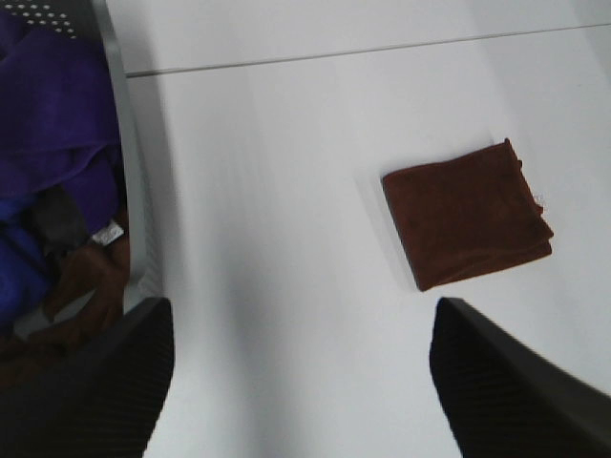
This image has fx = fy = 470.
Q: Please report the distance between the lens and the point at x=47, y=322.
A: The depth is 44 cm.
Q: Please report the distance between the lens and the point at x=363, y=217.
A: The depth is 53 cm.
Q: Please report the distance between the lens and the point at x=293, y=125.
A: The depth is 55 cm.
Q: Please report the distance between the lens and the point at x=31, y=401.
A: The depth is 7 cm.
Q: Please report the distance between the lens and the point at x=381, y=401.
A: The depth is 47 cm.
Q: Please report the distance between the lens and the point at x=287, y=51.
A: The depth is 58 cm.
